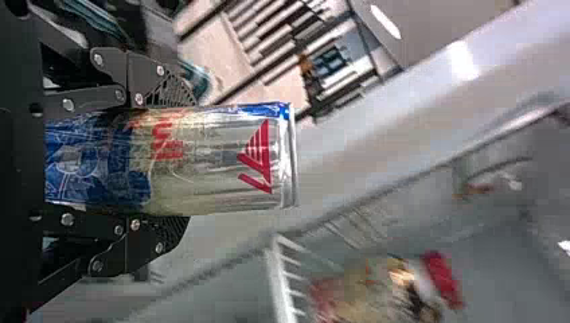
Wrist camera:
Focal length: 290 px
* **point [90, 167] z distance from camera:** 13 cm
* **depth at point [84, 245]:** 11 cm
* **point [542, 43] camera depth:** 20 cm
* **nearest to cam (point [543, 183]|point [426, 61]):** point [426, 61]
* **camera depth of point [92, 244]:** 11 cm
* **depth at point [418, 232]:** 42 cm
